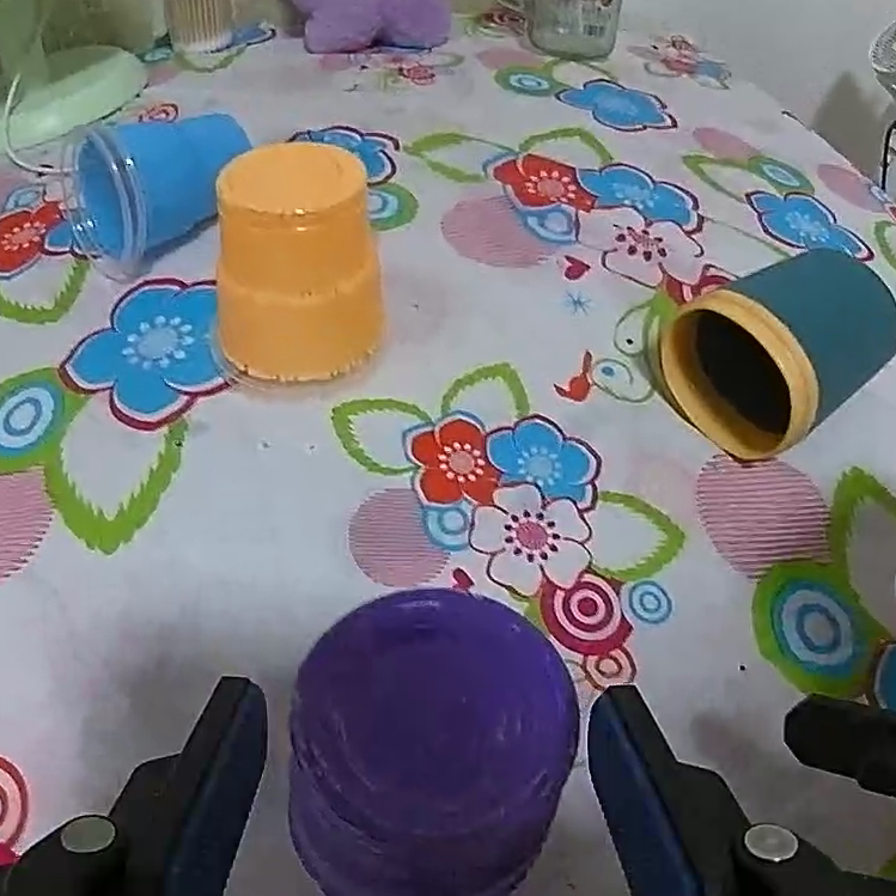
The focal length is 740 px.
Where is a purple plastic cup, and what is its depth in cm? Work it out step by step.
Pixel: (436, 713)
Endpoints: (292, 760), (572, 760)
Size in pixels = 572 - 292 = 280 px
True size ≈ 4.9 cm
Depth = focal length · true size / size in pixels = 740 · 4.9 / 280 = 13.0 cm
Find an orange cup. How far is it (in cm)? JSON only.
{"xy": [303, 308], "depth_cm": 24.8}
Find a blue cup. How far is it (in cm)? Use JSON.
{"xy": [144, 178], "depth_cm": 28.5}
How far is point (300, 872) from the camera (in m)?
0.179
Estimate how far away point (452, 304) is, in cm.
31.3
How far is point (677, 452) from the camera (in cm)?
26.7
